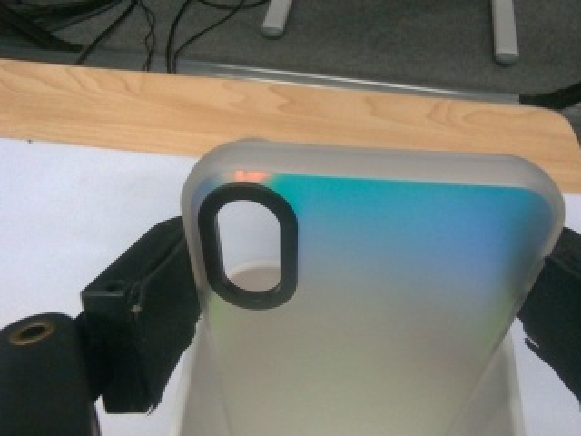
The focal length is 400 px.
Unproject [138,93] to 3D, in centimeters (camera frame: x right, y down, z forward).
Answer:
(-12.5, -10.3, 33.5)

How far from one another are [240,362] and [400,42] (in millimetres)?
1388

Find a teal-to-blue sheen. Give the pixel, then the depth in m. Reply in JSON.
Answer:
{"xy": [413, 217], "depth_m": 0.068}

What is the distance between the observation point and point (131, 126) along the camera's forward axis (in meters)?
0.32

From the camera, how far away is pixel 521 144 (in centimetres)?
29.4

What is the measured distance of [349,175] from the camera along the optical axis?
6.5 cm

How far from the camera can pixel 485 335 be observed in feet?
0.27

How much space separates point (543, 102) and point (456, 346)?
1.28 metres

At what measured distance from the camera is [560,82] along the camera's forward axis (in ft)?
3.86

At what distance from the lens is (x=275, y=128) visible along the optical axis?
12.22 inches

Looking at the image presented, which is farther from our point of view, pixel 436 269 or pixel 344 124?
pixel 344 124

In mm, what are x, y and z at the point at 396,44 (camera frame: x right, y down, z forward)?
(352, -572, 1275)

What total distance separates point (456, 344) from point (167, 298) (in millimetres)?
61

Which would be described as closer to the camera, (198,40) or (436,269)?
(436,269)

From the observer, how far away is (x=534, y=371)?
0.676 ft

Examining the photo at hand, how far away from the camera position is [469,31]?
1293 mm

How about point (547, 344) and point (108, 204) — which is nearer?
point (547, 344)
